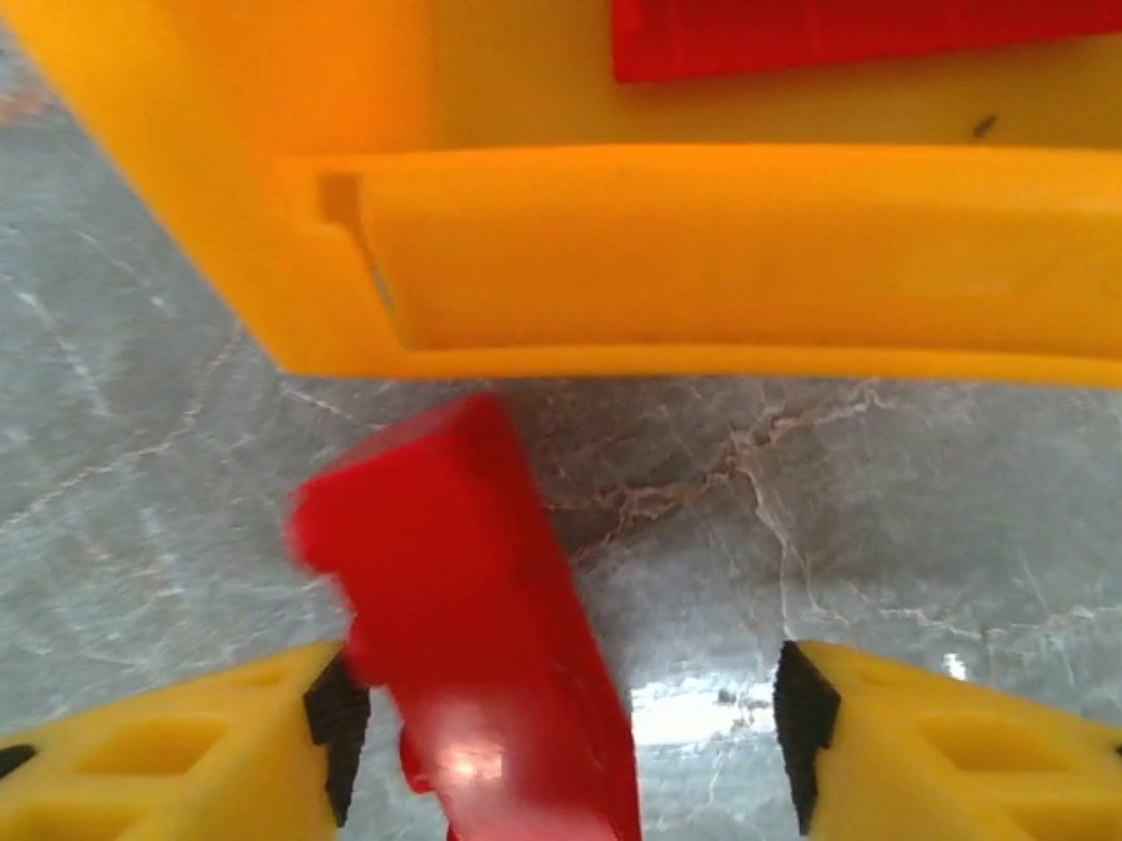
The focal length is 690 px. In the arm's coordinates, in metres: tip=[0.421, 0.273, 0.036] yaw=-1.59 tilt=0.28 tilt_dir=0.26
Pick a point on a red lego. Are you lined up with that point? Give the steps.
Red lego: pixel (842, 34)
Where the gripper would land: (570, 672)
Gap right in the picture ~ 0.031 m
Gap up in the picture ~ 0.081 m
Picture right, in the arm's axes = (cos(yaw), sin(yaw)) = (cos(-1.59), sin(-1.59)) = (-0.019, -1.000)
Picture up, in the arm's axes = (-sin(yaw), cos(yaw)) = (1.000, -0.019)
Move = gap right * picture right + gap up * picture up = 0.031 * (-0.019, -1.000) + 0.081 * (1.000, -0.019) = (0.080, -0.033) m
New position = tip + move = (0.421, 0.273) + (0.080, -0.033) = (0.501, 0.240) m
Distance to move = sqrt(0.080**2 + (-0.033)**2) = 0.087 m
Lined up (within 0.02 m)? 0.087 >= 0.02, so no
